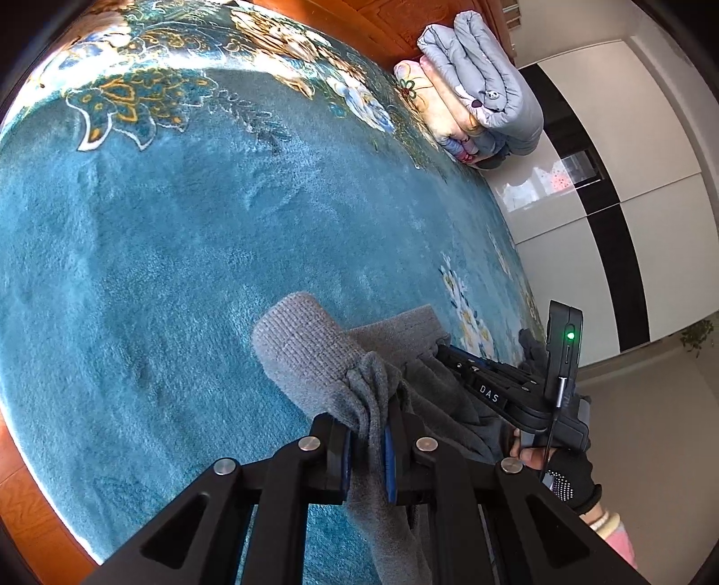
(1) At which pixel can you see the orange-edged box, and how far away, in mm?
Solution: I don't see the orange-edged box anywhere in the frame.
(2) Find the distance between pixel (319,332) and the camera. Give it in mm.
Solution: 112 millimetres
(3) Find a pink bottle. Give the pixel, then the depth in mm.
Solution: I don't see the pink bottle anywhere in the frame.
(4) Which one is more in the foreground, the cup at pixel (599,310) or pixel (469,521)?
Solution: I'd need a view that shows the cup, and this one doesn't.
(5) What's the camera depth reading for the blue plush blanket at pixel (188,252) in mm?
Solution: 133 millimetres
